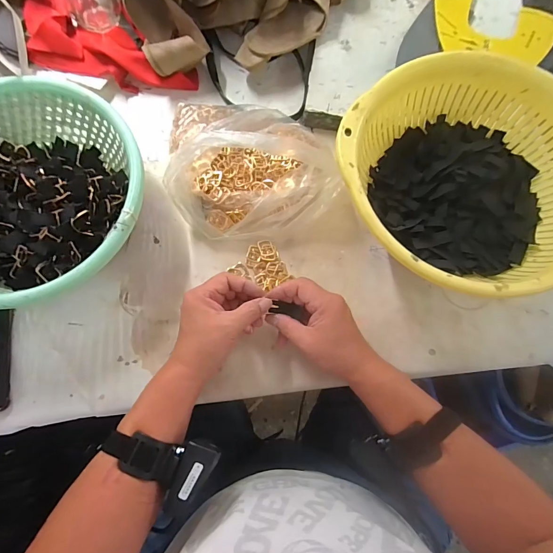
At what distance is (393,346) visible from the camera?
0.436 m

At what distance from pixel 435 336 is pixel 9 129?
1.927 ft

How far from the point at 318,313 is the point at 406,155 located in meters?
0.243

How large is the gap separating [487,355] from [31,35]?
738 millimetres

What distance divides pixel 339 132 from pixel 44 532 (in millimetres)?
465

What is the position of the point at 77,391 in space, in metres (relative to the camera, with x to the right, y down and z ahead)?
(-0.233, 0.136, 0.401)

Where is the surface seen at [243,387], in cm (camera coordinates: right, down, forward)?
(-4.0, 13.4, 41.4)

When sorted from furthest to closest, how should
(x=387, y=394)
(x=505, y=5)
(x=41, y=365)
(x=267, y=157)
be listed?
(x=505, y=5)
(x=267, y=157)
(x=41, y=365)
(x=387, y=394)

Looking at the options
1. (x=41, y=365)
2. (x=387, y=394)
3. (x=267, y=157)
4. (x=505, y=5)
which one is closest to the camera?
(x=387, y=394)

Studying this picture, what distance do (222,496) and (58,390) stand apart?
0.738ft

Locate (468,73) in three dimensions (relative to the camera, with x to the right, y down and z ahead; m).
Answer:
(0.225, -0.235, 0.435)

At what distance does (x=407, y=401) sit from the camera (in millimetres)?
346

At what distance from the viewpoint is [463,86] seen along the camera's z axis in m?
0.446

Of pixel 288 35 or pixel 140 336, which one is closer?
pixel 140 336

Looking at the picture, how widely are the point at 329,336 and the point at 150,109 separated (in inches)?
16.20

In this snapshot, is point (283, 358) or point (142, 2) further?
point (142, 2)

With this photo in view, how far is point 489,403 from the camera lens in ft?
2.396

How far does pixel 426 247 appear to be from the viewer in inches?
16.53

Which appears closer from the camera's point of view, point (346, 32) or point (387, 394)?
point (387, 394)

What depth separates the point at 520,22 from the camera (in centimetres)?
54.1

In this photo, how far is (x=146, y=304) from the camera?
43.5 centimetres

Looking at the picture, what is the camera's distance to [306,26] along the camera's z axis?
1.709 feet

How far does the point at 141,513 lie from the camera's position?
1.012ft
